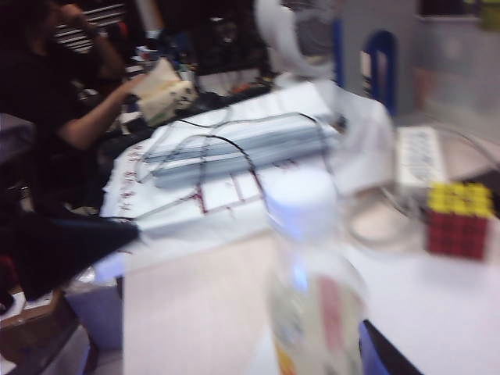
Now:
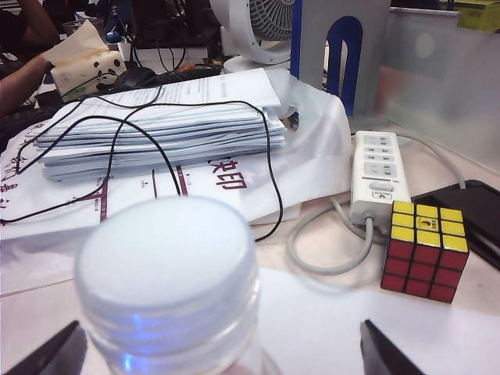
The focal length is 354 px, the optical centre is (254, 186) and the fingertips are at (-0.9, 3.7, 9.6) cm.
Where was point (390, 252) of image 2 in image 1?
[432, 223]
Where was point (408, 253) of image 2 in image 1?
[447, 223]
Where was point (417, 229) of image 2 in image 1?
[454, 204]
